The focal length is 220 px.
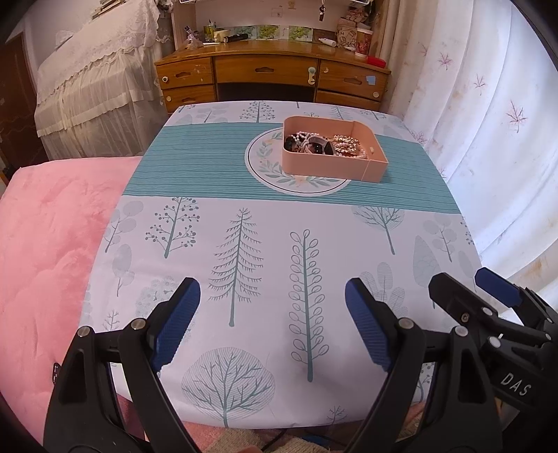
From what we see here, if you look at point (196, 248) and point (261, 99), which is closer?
point (196, 248)

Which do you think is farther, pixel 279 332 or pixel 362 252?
pixel 362 252

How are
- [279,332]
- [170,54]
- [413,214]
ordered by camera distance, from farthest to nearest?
[170,54] → [413,214] → [279,332]

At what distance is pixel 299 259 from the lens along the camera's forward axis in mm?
269

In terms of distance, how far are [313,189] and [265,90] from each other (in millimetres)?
845

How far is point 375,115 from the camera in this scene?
1.717 ft

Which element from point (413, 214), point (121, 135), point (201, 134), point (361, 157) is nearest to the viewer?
point (413, 214)

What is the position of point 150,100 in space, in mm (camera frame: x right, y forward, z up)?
(-718, 957, 689)

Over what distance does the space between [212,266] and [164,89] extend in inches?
45.07

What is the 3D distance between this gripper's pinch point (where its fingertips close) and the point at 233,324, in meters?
0.132

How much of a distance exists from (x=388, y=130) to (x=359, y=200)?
1.000 ft

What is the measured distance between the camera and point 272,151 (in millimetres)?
393

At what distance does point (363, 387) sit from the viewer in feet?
0.565

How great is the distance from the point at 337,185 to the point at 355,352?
256 mm

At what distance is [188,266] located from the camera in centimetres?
26.0

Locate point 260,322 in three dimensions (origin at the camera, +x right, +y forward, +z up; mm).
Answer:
(-15, 223, -117)

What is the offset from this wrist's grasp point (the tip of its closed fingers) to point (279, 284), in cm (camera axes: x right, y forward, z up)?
(0.8, 11.9, -4.4)

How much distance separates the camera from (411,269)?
258 millimetres

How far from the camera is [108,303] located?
218 mm

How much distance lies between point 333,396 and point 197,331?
0.172 m

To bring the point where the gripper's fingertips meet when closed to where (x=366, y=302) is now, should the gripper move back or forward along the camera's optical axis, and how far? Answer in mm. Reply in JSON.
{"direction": "back", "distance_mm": 40}

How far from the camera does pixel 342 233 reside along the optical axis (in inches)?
11.51

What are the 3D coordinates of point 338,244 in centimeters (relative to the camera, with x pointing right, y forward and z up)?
(8.8, 28.2, -3.4)

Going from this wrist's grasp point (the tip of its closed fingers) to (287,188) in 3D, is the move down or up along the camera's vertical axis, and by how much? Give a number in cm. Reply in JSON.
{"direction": "up", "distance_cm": 8.4}

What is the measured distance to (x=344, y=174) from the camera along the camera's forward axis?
34.7 cm

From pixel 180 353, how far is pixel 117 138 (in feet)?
4.749

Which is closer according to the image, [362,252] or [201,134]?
[362,252]
